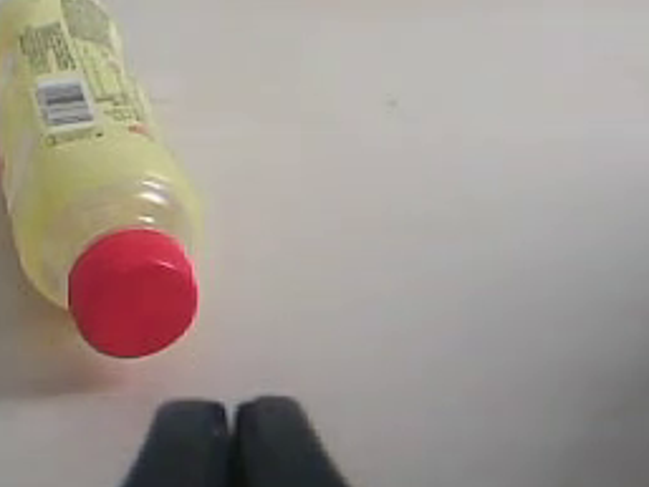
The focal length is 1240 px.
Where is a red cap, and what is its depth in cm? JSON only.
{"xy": [132, 283], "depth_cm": 37.2}
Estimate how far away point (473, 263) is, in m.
0.469
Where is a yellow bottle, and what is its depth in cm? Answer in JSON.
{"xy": [104, 213], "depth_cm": 38.6}
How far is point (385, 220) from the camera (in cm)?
49.3
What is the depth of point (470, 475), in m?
0.379
